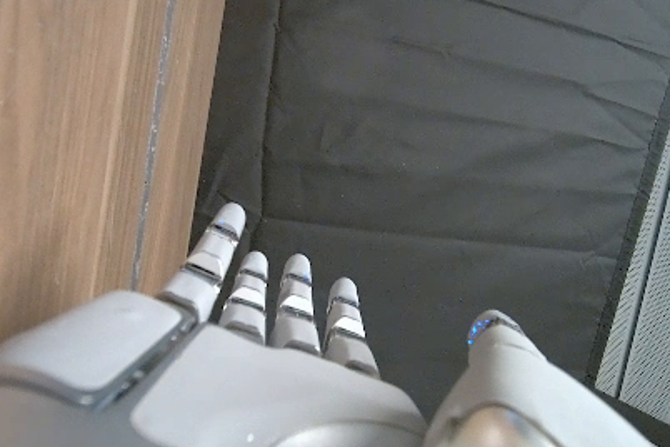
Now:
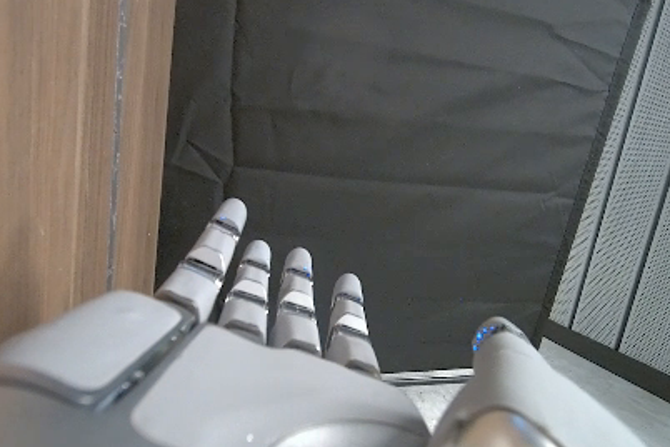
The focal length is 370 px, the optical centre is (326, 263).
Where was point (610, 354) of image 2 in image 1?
[666, 429]
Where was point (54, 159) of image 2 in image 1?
[77, 207]
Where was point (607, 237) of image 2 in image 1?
[654, 300]
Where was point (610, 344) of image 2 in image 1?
[666, 419]
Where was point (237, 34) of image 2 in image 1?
[271, 93]
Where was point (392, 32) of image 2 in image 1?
[422, 91]
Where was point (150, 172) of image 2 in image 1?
[180, 221]
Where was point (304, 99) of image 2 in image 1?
[333, 153]
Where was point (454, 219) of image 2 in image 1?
[486, 276]
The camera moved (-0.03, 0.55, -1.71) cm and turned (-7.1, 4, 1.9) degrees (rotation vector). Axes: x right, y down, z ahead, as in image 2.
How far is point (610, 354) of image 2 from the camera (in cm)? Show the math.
Match in image 1: (666, 429)
Lens distortion: small, but non-square pixels can throw off triangulation
Depth by eye ≈ 135.5 cm
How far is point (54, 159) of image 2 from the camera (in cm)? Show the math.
Match in image 1: (77, 207)
Lens distortion: small, but non-square pixels can throw off triangulation
Depth by eye ≈ 20.7 cm
